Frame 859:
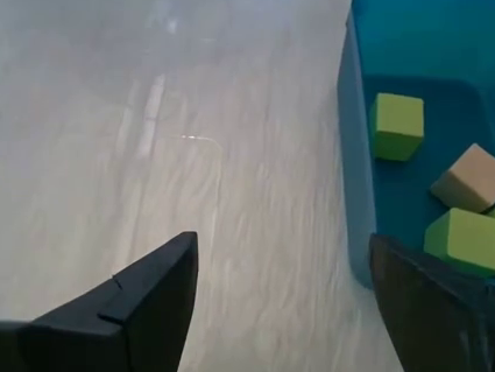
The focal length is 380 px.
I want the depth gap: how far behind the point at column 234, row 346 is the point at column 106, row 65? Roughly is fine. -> 9 cm
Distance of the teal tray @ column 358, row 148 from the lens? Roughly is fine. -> 21 cm
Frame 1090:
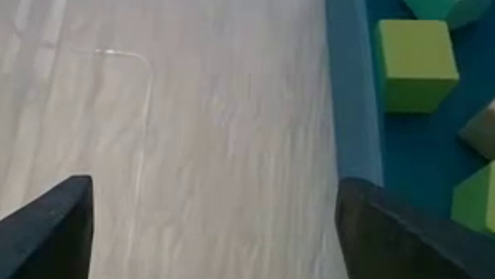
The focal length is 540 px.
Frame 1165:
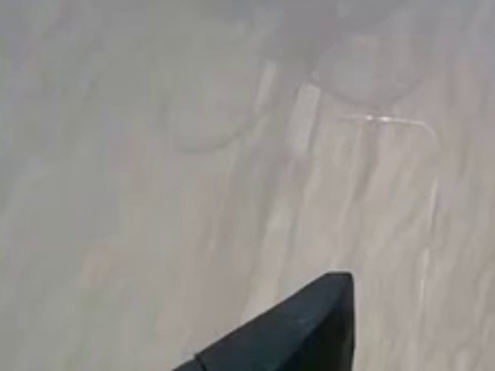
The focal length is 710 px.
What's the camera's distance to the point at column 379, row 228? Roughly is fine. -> 25 cm
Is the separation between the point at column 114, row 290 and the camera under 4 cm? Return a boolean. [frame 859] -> False
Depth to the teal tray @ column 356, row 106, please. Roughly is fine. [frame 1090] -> 21 cm
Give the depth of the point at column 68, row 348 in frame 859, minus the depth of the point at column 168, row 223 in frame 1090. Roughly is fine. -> -19 cm
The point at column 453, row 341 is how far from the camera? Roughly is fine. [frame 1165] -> 22 cm
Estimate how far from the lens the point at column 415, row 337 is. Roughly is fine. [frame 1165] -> 22 cm
